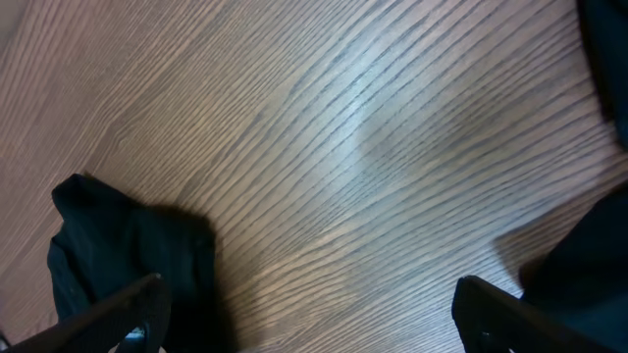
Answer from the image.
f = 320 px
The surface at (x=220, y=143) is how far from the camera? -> approximately 30.4 cm
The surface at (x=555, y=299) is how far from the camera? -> approximately 20.7 cm
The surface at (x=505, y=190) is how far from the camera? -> approximately 23.8 cm
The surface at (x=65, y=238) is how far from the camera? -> approximately 38.3 cm
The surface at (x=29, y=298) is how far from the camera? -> approximately 46.6 cm
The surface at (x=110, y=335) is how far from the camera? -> approximately 6.8 cm
